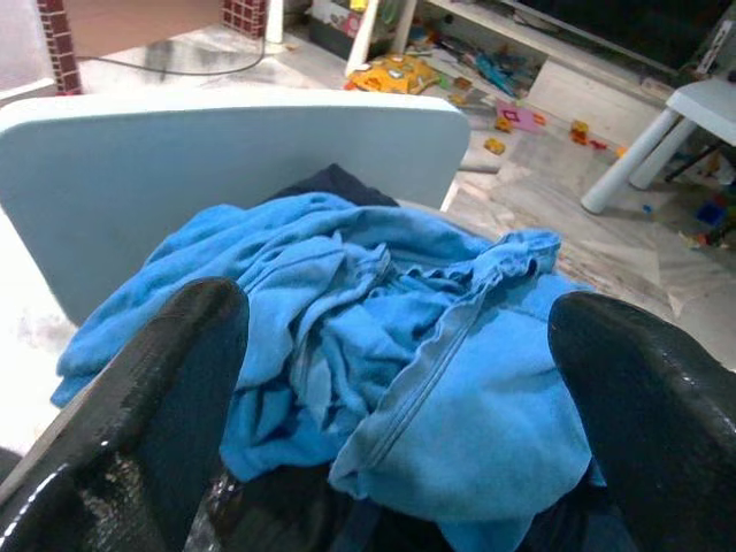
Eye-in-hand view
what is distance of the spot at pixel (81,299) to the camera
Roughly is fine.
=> 34 centimetres
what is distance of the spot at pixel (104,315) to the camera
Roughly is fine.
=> 22 centimetres
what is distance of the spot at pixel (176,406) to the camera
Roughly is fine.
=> 7 centimetres
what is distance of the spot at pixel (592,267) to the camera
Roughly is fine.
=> 143 centimetres
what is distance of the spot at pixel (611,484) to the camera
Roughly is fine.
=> 8 centimetres
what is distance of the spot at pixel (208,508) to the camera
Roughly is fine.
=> 21 centimetres
